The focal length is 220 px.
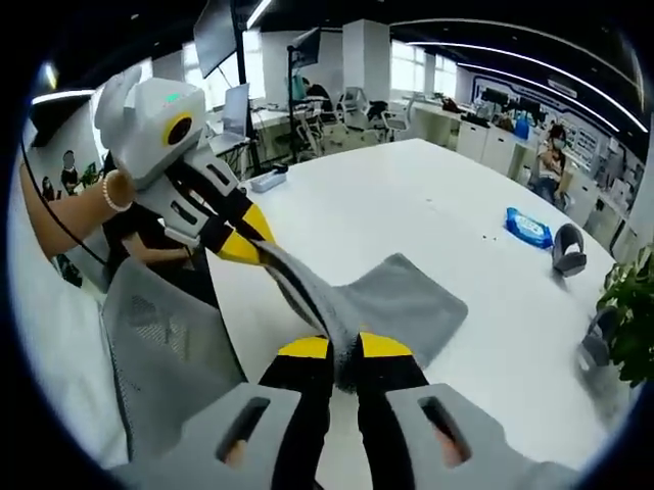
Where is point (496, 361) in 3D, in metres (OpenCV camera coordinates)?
(0.257, 0.202, 0.239)

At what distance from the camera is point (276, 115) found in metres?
2.072

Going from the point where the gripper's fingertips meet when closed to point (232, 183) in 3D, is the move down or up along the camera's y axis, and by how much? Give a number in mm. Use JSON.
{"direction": "up", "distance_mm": 105}

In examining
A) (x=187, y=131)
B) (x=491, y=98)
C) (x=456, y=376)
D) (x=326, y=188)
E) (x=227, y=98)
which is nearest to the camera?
(x=187, y=131)

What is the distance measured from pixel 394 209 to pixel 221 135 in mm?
954

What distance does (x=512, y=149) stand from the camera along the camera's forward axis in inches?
68.96

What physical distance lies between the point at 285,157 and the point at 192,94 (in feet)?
9.598

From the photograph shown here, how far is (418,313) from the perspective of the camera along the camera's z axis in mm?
316

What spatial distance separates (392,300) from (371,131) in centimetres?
395.3

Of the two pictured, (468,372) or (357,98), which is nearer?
(468,372)

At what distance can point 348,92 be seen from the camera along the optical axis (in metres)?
3.526

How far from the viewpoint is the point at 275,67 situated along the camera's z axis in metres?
3.291

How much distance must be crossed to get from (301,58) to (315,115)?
830 mm

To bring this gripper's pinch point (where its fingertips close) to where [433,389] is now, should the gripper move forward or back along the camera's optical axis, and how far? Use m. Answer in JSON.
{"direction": "back", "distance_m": 0.076}

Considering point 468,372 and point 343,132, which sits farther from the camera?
point 343,132

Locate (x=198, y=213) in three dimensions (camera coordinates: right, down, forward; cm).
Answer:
(-11.3, -2.0, 14.8)

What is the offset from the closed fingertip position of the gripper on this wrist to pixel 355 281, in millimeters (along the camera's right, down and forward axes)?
(18, 21, 250)

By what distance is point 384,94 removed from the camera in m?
3.823

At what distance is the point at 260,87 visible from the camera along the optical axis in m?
3.399

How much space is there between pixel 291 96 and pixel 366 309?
1.941 metres

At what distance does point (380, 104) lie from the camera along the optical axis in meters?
2.982

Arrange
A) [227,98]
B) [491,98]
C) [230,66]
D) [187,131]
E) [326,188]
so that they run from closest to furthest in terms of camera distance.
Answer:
1. [187,131]
2. [326,188]
3. [227,98]
4. [230,66]
5. [491,98]

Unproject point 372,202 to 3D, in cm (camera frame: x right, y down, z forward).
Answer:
(9.3, -9.8, 58.8)

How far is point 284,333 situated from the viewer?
31.1cm

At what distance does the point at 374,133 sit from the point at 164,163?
13.348 feet

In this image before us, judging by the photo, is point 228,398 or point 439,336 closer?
point 228,398

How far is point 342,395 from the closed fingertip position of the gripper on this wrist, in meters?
0.191
